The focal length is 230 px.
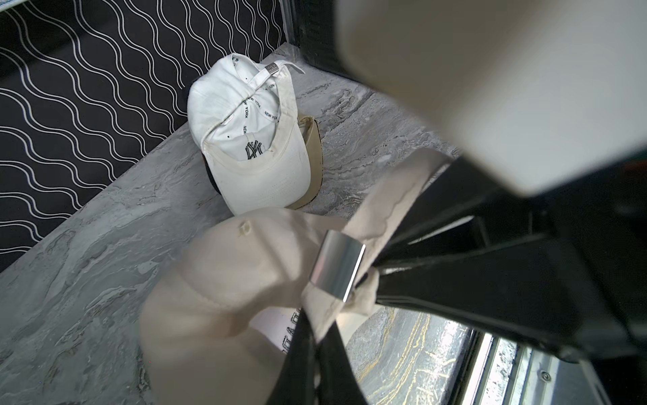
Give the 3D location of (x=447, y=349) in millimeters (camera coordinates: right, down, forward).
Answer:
(185, 212, 324)

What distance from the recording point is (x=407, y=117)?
531mm

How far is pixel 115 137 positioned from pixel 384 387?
660mm

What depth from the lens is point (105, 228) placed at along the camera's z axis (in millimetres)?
441

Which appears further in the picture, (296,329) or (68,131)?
(68,131)

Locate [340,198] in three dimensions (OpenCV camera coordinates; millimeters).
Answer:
(43, 13, 443)

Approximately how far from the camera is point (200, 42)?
1.761 ft

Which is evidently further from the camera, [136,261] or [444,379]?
[136,261]

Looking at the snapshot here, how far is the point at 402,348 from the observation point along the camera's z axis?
328 millimetres

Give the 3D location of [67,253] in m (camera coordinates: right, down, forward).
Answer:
(-0.471, 0.109, 0.423)

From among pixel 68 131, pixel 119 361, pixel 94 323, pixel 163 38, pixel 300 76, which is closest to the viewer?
pixel 119 361

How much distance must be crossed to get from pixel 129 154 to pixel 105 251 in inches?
8.34

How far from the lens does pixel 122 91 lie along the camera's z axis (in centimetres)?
45.8

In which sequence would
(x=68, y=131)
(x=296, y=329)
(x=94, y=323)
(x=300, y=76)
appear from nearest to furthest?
(x=296, y=329) → (x=94, y=323) → (x=68, y=131) → (x=300, y=76)

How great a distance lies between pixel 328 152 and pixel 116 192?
0.46 meters

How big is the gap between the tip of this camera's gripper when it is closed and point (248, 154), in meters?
0.32

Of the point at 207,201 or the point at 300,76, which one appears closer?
the point at 207,201

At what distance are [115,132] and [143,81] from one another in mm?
118

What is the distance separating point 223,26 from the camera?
1.843 ft

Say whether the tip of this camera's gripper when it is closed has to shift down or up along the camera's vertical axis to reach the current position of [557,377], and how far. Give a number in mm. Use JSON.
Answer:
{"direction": "down", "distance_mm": 180}

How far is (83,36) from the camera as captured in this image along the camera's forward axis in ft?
1.24

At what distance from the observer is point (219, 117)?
13.34 inches

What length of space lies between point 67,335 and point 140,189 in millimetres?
252

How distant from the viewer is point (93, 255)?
418mm

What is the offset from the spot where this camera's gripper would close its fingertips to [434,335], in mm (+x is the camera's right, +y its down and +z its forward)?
(170, 148, 237)

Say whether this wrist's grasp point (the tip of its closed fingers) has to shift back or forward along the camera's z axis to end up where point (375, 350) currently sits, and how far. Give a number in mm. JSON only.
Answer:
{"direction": "forward", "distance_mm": 233}

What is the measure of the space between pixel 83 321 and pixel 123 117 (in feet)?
1.19
